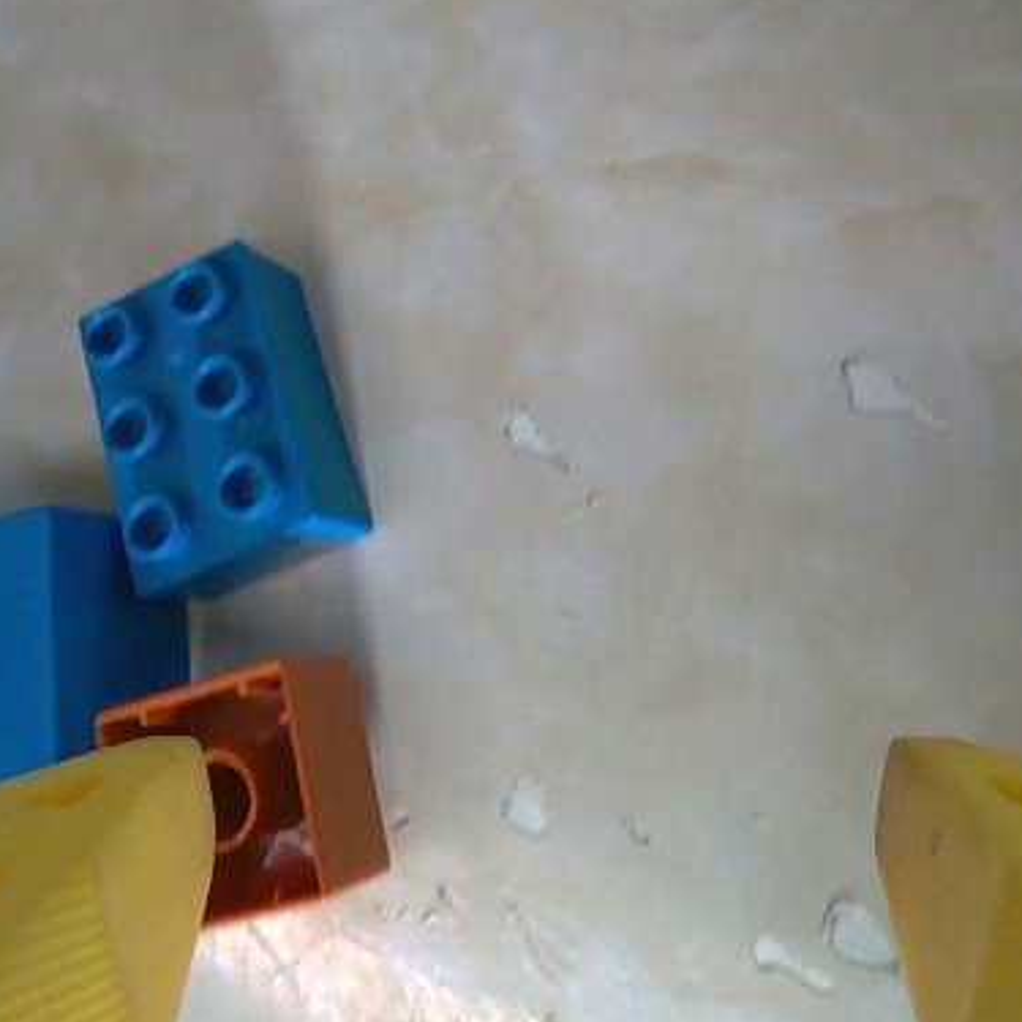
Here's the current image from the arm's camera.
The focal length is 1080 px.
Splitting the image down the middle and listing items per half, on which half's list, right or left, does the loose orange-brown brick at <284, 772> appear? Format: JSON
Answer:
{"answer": "left"}
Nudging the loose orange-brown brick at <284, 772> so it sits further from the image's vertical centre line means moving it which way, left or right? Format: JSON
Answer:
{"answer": "left"}
